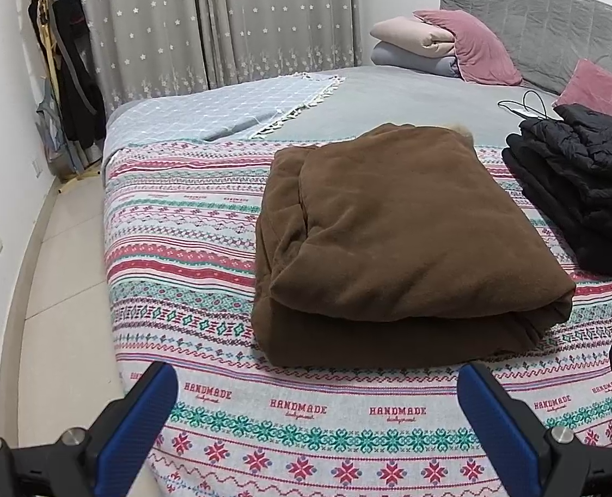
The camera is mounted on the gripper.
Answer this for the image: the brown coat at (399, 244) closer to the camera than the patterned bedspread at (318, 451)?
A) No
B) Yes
A
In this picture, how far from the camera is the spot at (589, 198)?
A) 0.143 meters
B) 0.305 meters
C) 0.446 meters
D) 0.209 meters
B
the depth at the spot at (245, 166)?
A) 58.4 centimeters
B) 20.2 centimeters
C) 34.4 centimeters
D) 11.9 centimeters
A
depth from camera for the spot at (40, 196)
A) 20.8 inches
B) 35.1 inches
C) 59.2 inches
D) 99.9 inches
C
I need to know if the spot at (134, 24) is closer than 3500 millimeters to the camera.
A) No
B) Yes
B
